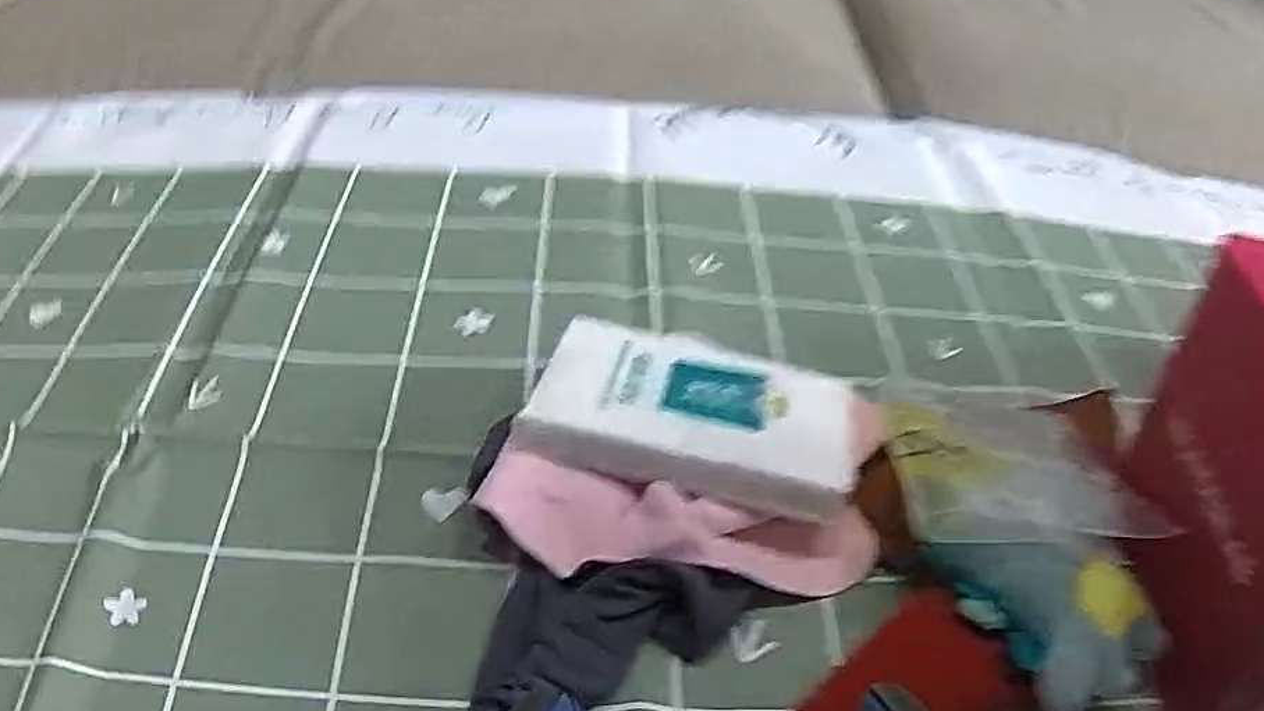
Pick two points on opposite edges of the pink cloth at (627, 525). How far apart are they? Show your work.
Physical size ~ 12.1 cm
Edges: (473, 497), (872, 571)
Size in pixels = sqrt((872 - 473)**2 + (571 - 497)**2) = 406 px
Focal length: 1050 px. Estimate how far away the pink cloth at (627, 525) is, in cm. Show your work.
Depth = focal length * physical size / size in pixels = 1050 * 12.1 / 406 = 31.3 cm
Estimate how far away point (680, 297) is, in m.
0.41
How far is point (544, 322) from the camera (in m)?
0.39
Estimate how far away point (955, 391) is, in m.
0.39
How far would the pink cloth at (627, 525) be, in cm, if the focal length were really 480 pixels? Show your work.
Depth = focal length * physical size / size in pixels = 480 * 12.1 / 406 = 14.3 cm
